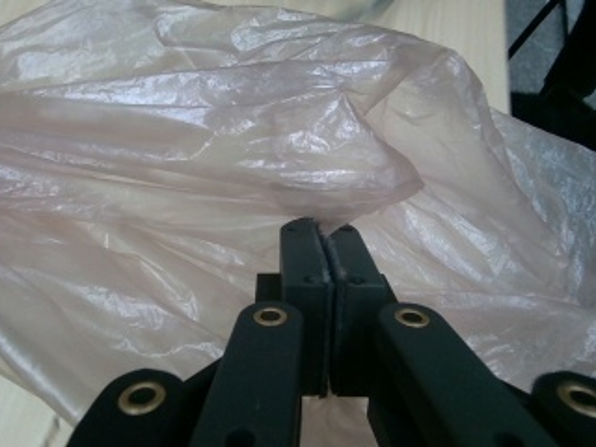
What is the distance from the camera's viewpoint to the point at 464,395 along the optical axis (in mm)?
56

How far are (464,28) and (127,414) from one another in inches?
15.14

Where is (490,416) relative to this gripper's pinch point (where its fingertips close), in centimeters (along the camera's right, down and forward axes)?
(2.0, 1.7, -6.1)

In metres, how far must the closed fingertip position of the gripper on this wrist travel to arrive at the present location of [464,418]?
0.066

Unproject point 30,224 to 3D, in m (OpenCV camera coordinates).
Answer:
(-0.126, 0.000, 0.184)

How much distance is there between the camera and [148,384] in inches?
2.36

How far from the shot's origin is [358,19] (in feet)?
1.123

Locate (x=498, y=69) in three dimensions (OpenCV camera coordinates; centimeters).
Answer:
(16.1, -12.4, 33.1)

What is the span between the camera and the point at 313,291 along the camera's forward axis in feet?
0.268

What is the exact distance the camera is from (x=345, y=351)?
0.273ft

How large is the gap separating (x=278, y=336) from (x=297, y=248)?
33mm

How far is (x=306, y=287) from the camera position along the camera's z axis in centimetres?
8.1

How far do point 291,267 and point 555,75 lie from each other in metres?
0.631

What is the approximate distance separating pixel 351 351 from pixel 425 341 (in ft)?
0.066

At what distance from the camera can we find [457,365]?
2.43 inches

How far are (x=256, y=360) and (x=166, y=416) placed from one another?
15 millimetres

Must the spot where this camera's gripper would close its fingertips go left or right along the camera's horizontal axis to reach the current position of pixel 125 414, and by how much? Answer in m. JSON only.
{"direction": "left", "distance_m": 0.028}

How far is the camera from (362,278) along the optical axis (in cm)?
8.4

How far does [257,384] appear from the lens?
5.7 cm

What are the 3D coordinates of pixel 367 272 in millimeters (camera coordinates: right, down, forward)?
(15, 10, 87)
